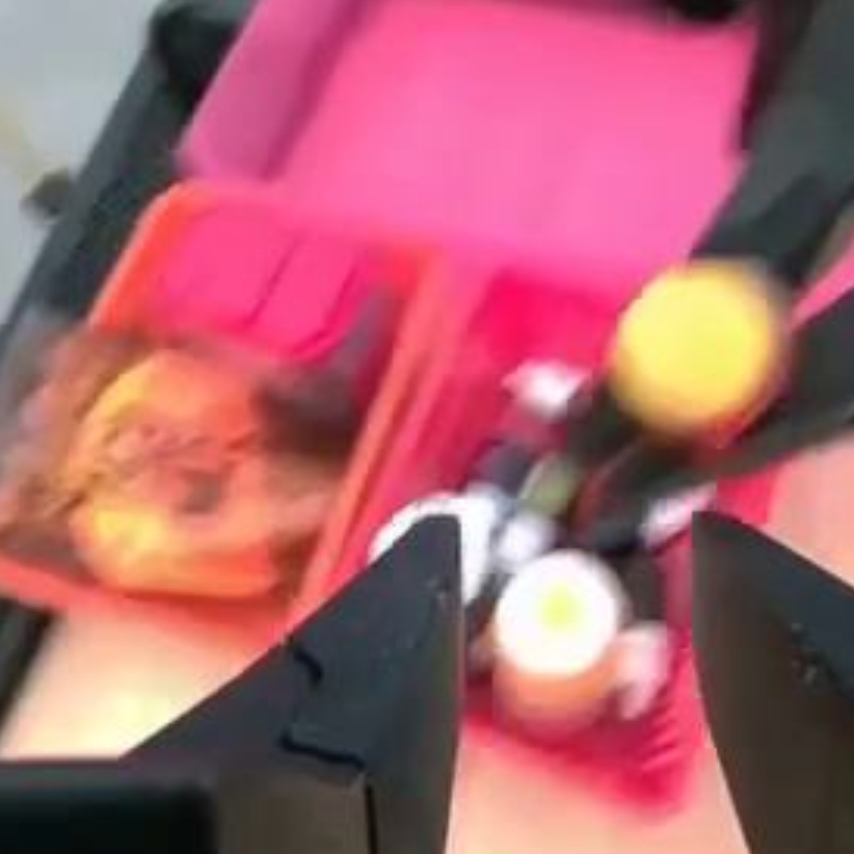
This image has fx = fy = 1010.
To put the orange tray @ column 191, row 441 at the image centre by turning the camera, should the camera turn right or left?
left
From which side should air be blown at the orange tray @ column 191, row 441 to move it toward the photo's middle, left or right?
left
Want the yellow cap @ column 693, row 341 farther from the image centre? Push it from which side, right or left?
left
